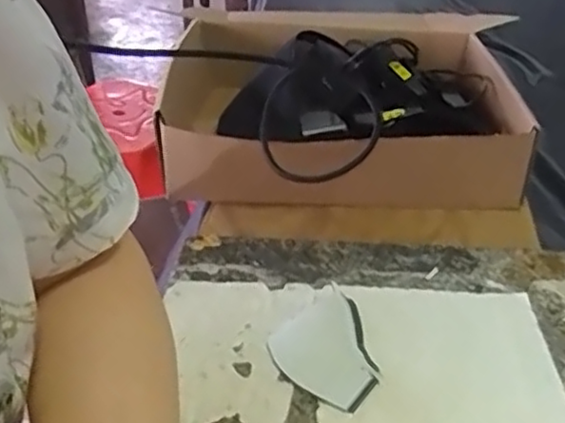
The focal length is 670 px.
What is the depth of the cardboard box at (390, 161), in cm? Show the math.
Edge pixels: (154, 118), (539, 125)
Actual span ≈ 38.8 cm
Span in pixels = √((539 - 154)² + (125 - 118)²) = 385 px
Distance = focal length × actual span / span in pixels = 670 × 38.8 / 385 = 67.5 cm
